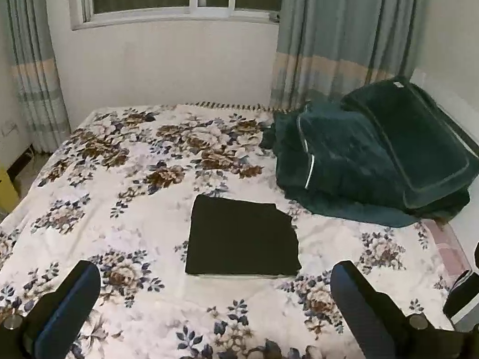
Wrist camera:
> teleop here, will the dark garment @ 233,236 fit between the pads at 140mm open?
No.
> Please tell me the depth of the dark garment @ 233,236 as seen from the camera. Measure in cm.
Roughly 86.8cm.
